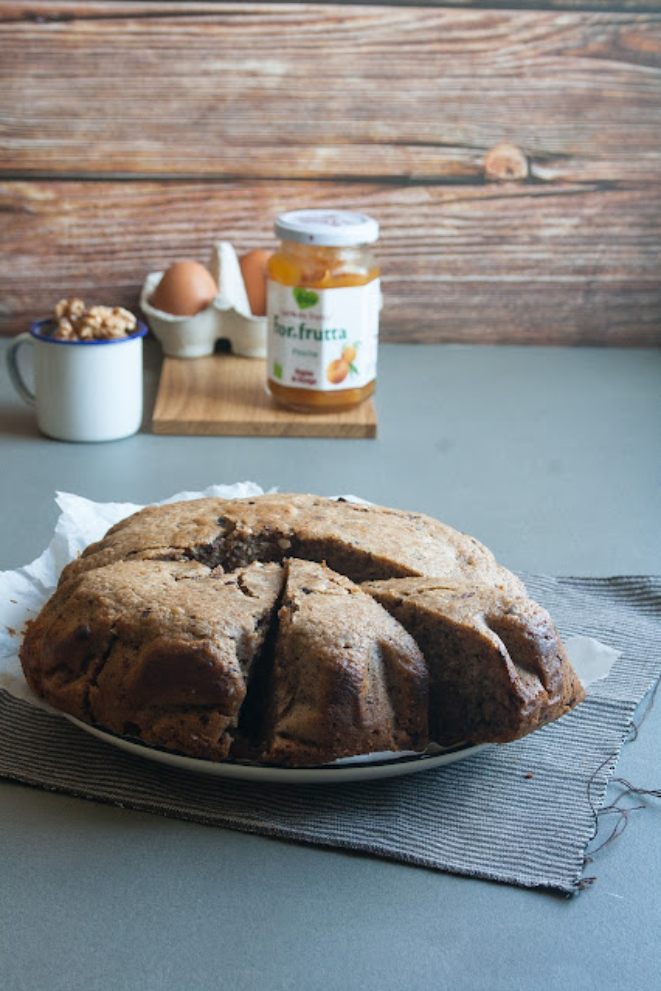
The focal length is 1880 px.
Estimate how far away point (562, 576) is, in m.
1.029
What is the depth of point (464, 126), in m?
1.404
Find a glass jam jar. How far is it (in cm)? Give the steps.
Location: (323, 310)
Edge pixels: (318, 411), (326, 210)
Span in the image = √((326 − 318)² + (411 − 210)²) = 201 px
Real span ≈ 13.1 cm
Depth = focal length × real span / span in the image = 1880 × 13.1 / 201 = 122.5 cm
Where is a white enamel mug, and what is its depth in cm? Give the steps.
Location: (83, 383)
Edge pixels: (6, 357), (141, 403)
Span in the image = √((141 − 6)² + (403 − 357)²) = 143 px
Real span ≈ 9.2 cm
Depth = focal length × real span / span in the image = 1880 × 9.2 / 143 = 121.0 cm
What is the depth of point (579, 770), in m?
0.849
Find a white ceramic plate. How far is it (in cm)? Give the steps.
Location: (292, 776)
Edge pixels: (62, 714), (478, 751)
Span in the image = √((478 − 62)² + (751 − 714)²) = 418 px
Real span ≈ 18.0 cm
Depth = focal length × real span / span in the image = 1880 × 18.0 / 418 = 81.0 cm
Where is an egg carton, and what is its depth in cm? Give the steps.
Location: (211, 317)
Edge pixels: (148, 323), (264, 317)
Span in the image = √((264 − 148)² + (323 − 317)²) = 116 px
Real span ≈ 8.4 cm
Depth = focal length × real span / span in the image = 1880 × 8.4 / 116 = 136.1 cm
